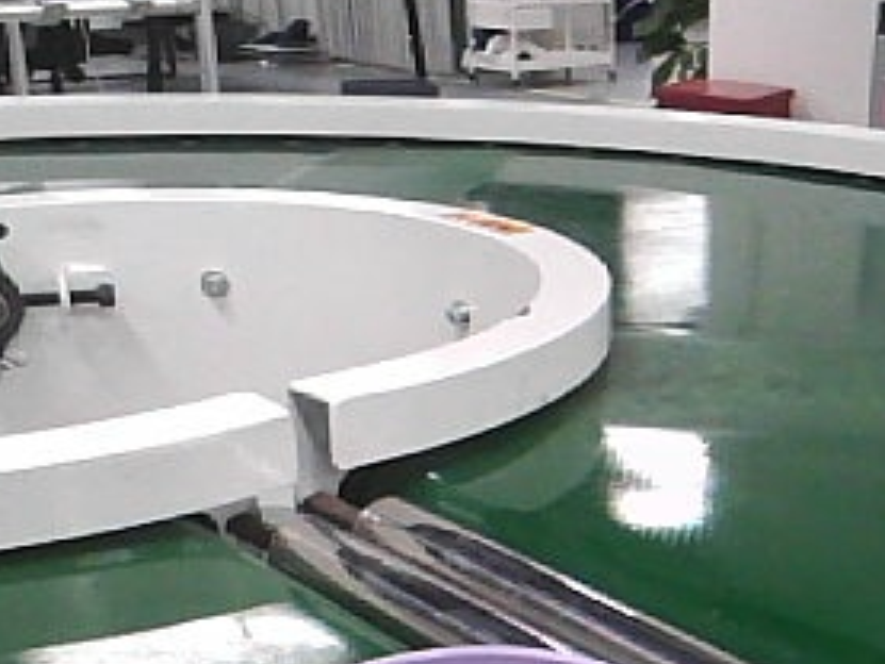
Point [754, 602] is 0 millimeters above the table.
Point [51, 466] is 33 millimeters above the table.
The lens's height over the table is 240 millimeters.
